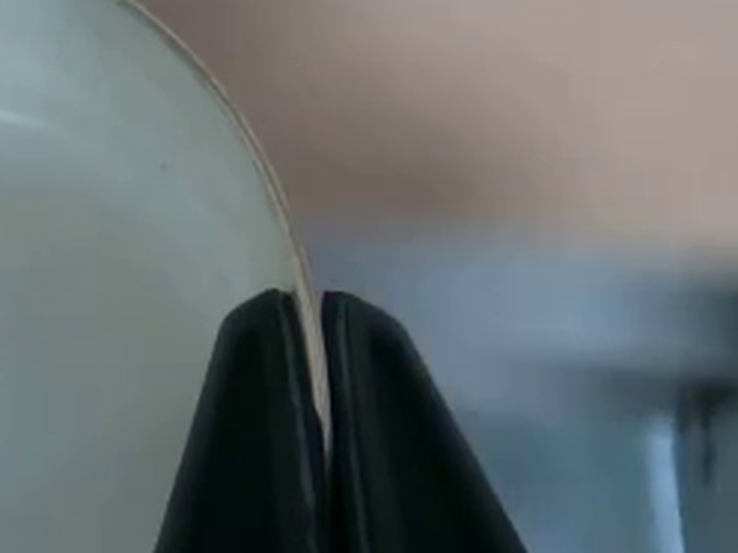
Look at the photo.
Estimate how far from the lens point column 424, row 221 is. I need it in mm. 198 mm
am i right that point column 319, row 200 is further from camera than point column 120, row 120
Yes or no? Yes
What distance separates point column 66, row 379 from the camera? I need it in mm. 144 mm
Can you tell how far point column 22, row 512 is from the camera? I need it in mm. 142 mm
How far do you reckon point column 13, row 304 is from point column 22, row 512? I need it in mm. 32 mm
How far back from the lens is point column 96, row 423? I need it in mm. 142 mm
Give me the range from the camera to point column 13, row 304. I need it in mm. 148 mm
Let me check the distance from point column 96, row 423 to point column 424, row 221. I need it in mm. 82 mm
